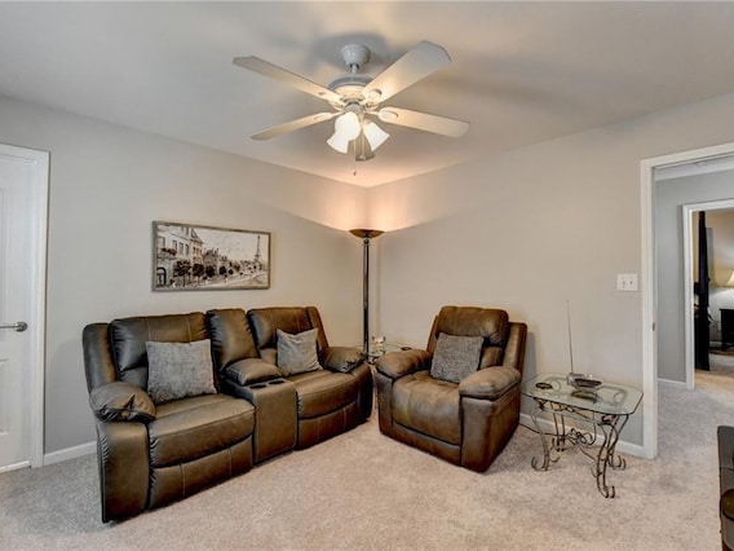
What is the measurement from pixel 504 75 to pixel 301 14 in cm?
120

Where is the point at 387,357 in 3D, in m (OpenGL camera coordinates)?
(0.17, -0.69, -3.13)

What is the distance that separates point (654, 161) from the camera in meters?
2.58

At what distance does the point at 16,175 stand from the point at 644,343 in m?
4.53

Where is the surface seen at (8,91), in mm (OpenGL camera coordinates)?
(-2267, 1166, -2411)

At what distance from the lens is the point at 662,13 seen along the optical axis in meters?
1.62

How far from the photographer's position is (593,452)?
271 cm

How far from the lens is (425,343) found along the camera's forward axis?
13.4 feet

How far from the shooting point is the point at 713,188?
4.11m

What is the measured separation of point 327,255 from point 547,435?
2.79 metres

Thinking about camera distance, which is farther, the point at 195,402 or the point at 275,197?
the point at 275,197

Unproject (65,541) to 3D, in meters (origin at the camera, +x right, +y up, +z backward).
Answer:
(-1.47, -1.30, -1.85)

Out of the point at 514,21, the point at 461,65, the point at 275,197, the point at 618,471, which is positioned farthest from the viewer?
the point at 275,197

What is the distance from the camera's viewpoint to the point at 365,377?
3.28 m

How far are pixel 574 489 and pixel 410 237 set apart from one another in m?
2.77

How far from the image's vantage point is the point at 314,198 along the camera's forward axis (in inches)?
166

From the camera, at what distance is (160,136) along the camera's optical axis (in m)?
3.11

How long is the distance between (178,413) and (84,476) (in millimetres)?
838

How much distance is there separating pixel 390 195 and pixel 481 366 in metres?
2.36

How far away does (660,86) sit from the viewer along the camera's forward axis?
7.29 ft

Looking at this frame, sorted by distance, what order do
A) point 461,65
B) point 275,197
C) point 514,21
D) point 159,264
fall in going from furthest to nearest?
point 275,197, point 159,264, point 461,65, point 514,21

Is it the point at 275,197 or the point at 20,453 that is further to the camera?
the point at 275,197

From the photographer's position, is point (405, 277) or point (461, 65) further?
point (405, 277)
